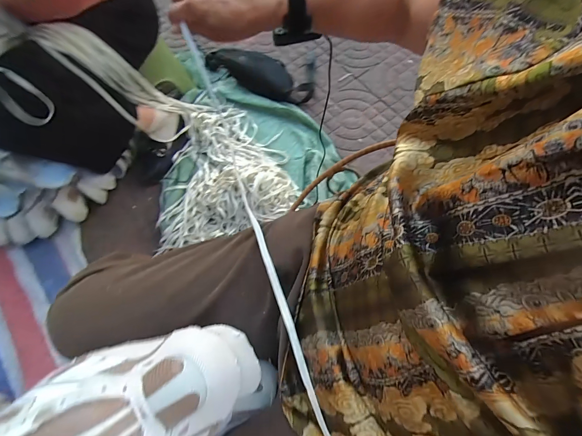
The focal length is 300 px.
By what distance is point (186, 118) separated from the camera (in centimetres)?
90.6

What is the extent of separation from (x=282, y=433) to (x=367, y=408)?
0.113m

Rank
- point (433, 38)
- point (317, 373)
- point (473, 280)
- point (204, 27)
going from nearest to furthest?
point (473, 280), point (433, 38), point (317, 373), point (204, 27)

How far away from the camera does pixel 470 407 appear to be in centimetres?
18.9

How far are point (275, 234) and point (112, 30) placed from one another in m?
0.650

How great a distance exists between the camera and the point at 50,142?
0.736 m

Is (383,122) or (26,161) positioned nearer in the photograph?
(26,161)

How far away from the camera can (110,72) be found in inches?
27.30

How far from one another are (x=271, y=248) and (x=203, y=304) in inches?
4.13

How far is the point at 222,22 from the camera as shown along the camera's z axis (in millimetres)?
382

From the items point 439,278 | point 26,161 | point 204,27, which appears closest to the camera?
point 439,278

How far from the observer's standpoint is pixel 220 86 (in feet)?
3.291

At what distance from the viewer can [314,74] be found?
1.022 metres

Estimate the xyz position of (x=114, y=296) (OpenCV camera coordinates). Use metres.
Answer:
(-0.203, 0.091, 0.348)

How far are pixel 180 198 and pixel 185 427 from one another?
0.644 meters

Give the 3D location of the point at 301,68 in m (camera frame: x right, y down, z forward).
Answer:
(0.036, -0.506, 1.021)

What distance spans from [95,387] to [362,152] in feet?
1.333

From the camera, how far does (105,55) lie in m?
0.668

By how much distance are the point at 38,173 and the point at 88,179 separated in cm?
13.0

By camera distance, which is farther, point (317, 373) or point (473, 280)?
point (317, 373)

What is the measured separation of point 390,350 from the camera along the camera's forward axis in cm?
23.9

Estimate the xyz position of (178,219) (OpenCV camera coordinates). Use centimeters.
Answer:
(-30.5, 0.5, 81.5)
